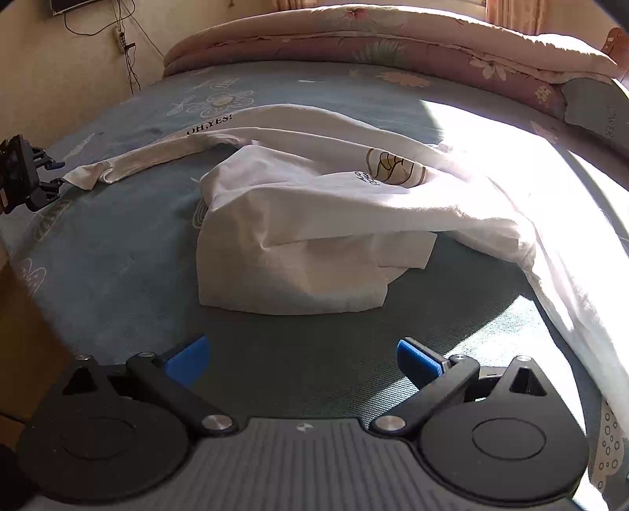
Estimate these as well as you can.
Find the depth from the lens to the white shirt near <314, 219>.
About 0.221 metres
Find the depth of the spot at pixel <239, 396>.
About 0.199 metres
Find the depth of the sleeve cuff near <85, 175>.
About 0.423 metres
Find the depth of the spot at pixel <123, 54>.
About 1.208 metres
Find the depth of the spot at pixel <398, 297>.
About 0.237 metres
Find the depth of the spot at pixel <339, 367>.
About 0.206 metres
